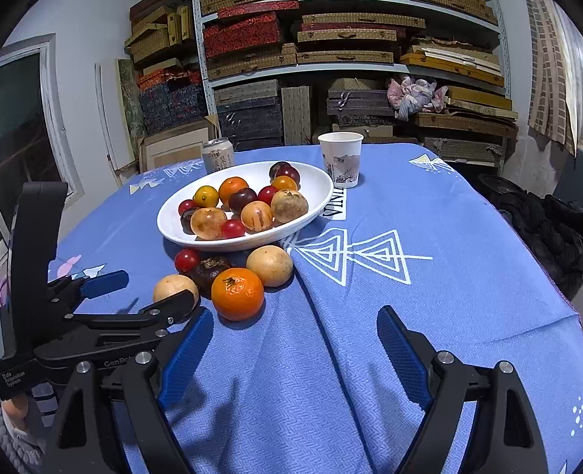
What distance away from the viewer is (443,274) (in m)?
0.20

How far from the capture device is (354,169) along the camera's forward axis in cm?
36.3

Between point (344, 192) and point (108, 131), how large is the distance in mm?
1613

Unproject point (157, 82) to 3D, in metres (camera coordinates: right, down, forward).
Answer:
(-0.950, -1.099, 1.212)

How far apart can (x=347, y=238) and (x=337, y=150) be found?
0.15 m

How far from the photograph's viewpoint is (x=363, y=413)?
0.11 metres

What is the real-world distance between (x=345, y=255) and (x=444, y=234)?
13.2cm

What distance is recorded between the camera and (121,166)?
127.2cm

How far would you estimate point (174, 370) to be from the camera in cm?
6.7

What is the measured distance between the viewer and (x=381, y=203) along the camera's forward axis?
32.5cm

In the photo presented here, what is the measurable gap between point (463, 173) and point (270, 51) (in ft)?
4.29

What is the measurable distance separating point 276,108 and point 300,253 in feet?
4.10

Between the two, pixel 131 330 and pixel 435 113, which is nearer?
pixel 131 330

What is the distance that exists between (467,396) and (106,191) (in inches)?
68.09

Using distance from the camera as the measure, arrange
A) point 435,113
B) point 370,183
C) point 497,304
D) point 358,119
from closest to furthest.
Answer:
point 497,304 < point 370,183 < point 435,113 < point 358,119

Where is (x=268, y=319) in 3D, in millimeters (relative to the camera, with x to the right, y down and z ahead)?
(-19, 68, 187)

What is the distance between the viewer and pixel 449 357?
0.06m

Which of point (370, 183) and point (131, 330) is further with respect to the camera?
point (370, 183)

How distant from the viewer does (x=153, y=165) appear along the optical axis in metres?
1.37

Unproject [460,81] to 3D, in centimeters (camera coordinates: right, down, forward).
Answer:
(94.9, -89.7, 86.6)

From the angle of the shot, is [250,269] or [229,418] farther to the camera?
[250,269]

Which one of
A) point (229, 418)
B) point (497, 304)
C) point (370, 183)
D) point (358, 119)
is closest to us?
point (229, 418)

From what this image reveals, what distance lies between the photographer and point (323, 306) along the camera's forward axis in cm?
17.5
